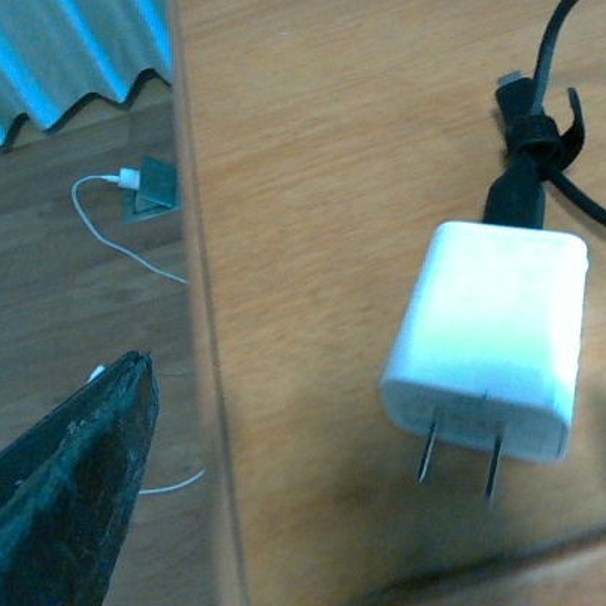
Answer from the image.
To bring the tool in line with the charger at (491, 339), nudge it right.
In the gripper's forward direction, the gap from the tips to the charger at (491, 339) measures 20mm.
